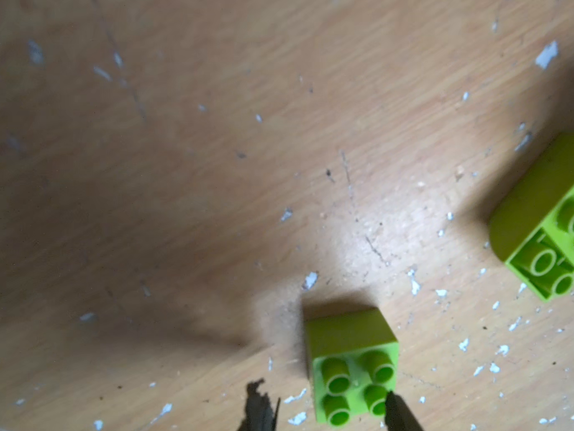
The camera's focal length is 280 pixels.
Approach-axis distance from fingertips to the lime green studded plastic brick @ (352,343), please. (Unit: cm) 1.2
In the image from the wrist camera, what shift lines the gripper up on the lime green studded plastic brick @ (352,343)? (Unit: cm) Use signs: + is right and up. 1.0, 1.6
